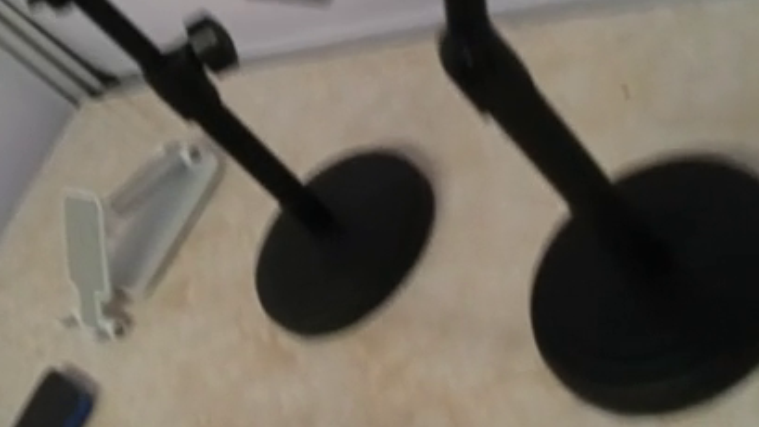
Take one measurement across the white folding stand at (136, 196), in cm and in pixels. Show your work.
Real size ≈ 12.2 cm
Endpoints: (76, 294), (170, 143)
Size in pixels = √((170 - 76)² + (294 - 143)²) = 178 px
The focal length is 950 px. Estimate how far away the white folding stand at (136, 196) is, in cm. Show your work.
Depth = focal length · real size / size in pixels = 950 · 12.2 / 178 = 65.1 cm
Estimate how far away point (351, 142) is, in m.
0.563
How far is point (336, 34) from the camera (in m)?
0.670
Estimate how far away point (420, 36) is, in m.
0.591
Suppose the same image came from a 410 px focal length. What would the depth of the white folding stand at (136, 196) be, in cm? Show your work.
Depth = focal length · real size / size in pixels = 410 · 12.2 / 178 = 28.1 cm
